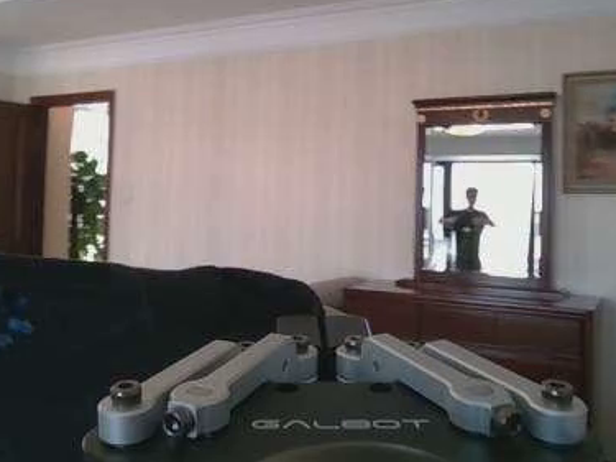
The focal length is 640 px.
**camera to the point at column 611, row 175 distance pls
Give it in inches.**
122.2 inches.

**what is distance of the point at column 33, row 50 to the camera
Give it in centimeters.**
494.1 centimeters.

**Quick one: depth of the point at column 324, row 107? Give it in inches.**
149.5 inches.

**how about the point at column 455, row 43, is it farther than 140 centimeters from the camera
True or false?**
True.

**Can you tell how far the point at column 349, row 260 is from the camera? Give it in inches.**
147.7 inches.

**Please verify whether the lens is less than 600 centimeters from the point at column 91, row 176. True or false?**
True.

